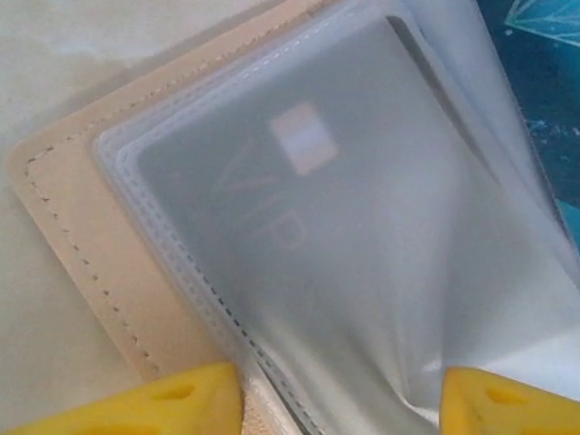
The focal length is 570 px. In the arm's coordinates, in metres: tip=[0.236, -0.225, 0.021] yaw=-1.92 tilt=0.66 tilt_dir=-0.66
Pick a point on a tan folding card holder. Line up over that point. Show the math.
Tan folding card holder: pixel (68, 196)
Where the gripper would land: (330, 386)
Error right in the picture ≈ -0.047 m
Error up in the picture ≈ 0.033 m
Picture right, in the arm's axes = (cos(yaw), sin(yaw)) = (cos(-1.92), sin(-1.92)) = (-0.342, -0.940)
Picture up, in the arm's axes = (-sin(yaw), cos(yaw)) = (0.940, -0.342)
Move = error right * picture right + error up * picture up = -0.047 * (-0.342, -0.940) + 0.033 * (0.940, -0.342) = (0.047, 0.033) m
Goal = tip + move = (0.236, -0.225) + (0.047, 0.033) = (0.283, -0.192) m
Distance to move = sqrt(0.047^2 + 0.033^2) = 0.057 m
Lined up to begin with (within 0.02 m)? 0.057 >= 0.02, so no
